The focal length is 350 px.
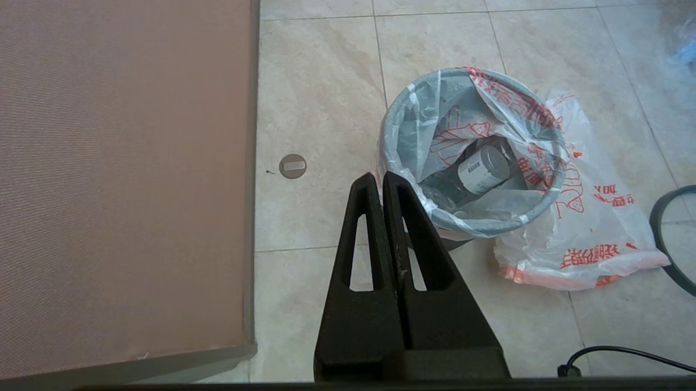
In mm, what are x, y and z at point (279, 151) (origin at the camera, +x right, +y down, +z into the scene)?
(-145, -106, 772)

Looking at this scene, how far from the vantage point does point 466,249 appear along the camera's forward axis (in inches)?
28.41

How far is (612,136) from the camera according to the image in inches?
32.00

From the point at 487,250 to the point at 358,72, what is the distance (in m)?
0.512

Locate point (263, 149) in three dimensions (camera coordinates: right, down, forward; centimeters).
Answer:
(-18.0, -10.9, 76.8)

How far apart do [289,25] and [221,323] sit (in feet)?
2.464

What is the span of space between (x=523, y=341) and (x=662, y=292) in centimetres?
30.5

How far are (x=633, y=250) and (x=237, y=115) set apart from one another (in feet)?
2.646

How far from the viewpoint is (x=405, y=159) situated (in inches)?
22.52

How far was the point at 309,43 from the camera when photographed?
0.899 meters

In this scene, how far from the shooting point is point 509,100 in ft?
1.719

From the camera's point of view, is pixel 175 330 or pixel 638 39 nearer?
pixel 175 330

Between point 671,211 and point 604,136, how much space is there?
0.208 meters

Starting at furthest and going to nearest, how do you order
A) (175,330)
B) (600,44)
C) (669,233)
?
(600,44) → (669,233) → (175,330)

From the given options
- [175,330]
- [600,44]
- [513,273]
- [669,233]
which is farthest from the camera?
[600,44]

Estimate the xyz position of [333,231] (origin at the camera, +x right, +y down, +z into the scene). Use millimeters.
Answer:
(-28, 64, 717)

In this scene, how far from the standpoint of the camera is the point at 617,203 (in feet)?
2.345

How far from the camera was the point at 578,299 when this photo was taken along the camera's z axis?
2.254 feet

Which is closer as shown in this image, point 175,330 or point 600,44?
point 175,330

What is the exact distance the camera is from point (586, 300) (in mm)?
686

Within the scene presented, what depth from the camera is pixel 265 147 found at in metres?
0.771

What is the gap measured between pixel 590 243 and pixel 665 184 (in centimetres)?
33.3
